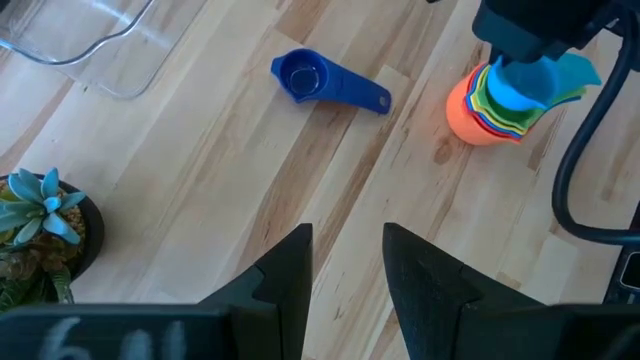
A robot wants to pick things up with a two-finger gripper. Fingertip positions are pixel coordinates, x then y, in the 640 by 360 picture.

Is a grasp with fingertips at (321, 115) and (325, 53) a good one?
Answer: Yes

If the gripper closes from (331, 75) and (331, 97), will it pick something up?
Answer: No

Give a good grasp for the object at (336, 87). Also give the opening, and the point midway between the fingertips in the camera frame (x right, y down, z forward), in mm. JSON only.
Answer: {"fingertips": [[330, 115], [332, 58]], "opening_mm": 65, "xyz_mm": [10, -106, 355]}

